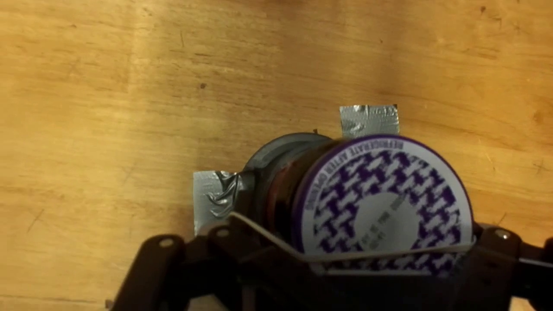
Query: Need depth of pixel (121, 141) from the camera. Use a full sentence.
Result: The camera sees pixel (121, 141) at a depth of 22.4 centimeters.
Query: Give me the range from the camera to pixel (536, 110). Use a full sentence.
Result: The estimated depth of pixel (536, 110) from the camera is 27.5 centimeters.
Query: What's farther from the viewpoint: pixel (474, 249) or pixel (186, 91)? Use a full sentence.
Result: In terms of distance to the camera, between pixel (474, 249) and pixel (186, 91) the larger belongs to pixel (186, 91).
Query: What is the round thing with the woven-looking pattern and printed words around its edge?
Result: It is the lid of a jar.
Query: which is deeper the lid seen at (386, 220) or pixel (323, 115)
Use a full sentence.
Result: Comparing how far the lid seen at (386, 220) and pixel (323, 115) are from the camera, the farther is pixel (323, 115).
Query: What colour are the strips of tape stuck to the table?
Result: Silvery grey
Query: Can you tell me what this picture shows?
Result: A black gripper is around a jar with a patterned lid, above a wooden surface with pieces of tape stuck to it.
